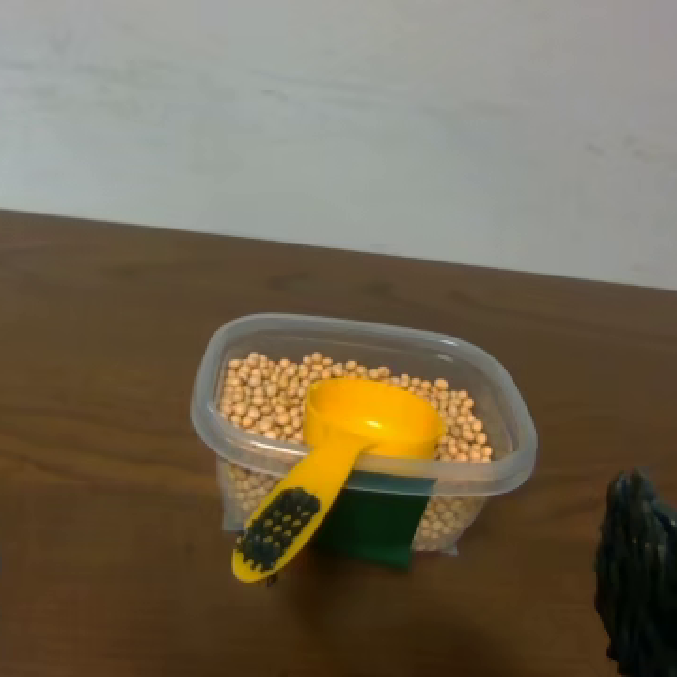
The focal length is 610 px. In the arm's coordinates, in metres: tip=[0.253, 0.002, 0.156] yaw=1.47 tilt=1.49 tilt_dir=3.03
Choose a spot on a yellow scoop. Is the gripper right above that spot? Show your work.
Yellow scoop: at (369, 416)
Where the gripper would land: below the picture
Offset right in the picture ≈ 0.055 m
Offset up in the picture ≈ 0.191 m
Picture right, in the arm's axes = (cos(yaw), sin(yaw)) = (cos(1.47), sin(1.47)) = (0.101, 0.995)
Picture up, in the arm's axes = (-sin(yaw), cos(yaw)) = (-0.995, 0.101)
Move = offset right * picture right + offset up * picture up = 0.055 * (0.101, 0.995) + 0.191 * (-0.995, 0.101) = (-0.184, 0.074) m
Target = tip + move = (0.253, 0.002) + (-0.184, 0.074) = (0.069, 0.076) m
Length of the move = sqrt((-0.184)^2 + 0.074^2) = 0.198 m
Lined up (within 0.02 m)? 0.198 >= 0.02, so no
